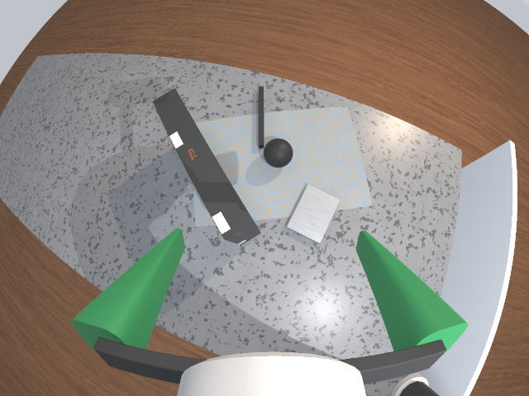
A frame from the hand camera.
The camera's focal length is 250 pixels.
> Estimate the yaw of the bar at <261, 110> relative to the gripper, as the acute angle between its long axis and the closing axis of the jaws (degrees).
89
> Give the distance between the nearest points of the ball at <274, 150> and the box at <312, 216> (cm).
5.3
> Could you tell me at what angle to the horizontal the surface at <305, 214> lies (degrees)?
0
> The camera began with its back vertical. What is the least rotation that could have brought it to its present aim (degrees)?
76
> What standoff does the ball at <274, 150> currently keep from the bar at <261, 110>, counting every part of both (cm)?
1.1
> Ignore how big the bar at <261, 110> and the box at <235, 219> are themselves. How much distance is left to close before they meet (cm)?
8.6
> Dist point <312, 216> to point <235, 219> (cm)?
19.0
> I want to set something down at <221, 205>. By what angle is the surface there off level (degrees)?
0
